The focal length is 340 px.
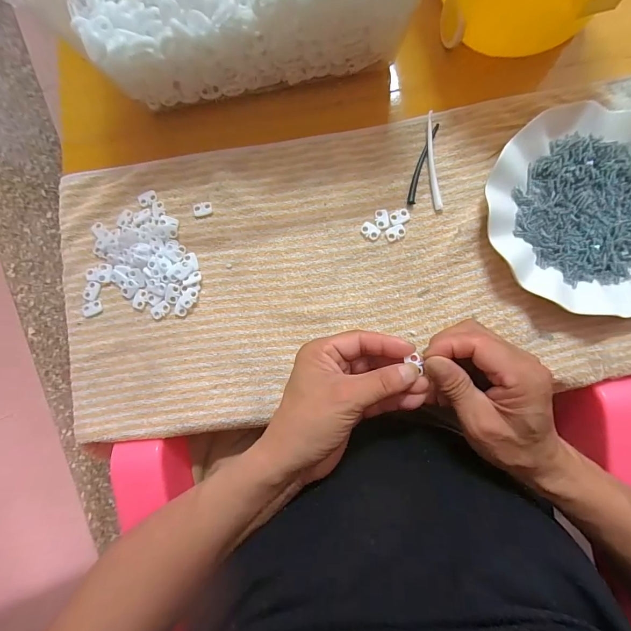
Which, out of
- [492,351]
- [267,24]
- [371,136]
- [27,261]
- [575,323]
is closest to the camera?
[492,351]

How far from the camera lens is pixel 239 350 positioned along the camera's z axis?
0.317 metres

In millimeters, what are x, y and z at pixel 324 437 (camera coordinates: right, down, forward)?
(6, 82, 228)

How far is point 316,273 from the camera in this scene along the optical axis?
0.322 m

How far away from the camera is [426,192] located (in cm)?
32.4

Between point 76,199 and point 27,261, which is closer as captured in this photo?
point 76,199

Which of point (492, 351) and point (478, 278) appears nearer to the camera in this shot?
point (492, 351)

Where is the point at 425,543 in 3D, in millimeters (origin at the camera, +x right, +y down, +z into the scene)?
(80, 165, 245)

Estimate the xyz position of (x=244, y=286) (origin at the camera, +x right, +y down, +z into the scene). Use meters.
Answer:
(-0.067, -0.027, 0.323)

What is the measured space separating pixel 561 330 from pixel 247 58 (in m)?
0.361

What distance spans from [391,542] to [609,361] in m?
0.251

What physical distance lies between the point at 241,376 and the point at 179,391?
5.8cm

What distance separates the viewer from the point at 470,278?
31.5 centimetres

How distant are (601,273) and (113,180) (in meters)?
0.461

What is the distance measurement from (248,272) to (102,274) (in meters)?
0.139

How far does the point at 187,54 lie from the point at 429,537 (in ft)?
1.362

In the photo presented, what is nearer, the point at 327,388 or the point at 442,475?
the point at 327,388

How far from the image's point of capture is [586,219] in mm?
305

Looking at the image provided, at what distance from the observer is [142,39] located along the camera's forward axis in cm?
25.9

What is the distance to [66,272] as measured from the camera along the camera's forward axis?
0.332 metres

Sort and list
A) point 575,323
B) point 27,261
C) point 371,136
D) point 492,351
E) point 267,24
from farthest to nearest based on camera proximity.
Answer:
point 27,261 → point 371,136 → point 575,323 → point 267,24 → point 492,351

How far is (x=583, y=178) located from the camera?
30.6 cm

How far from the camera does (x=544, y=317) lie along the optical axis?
12.02 inches
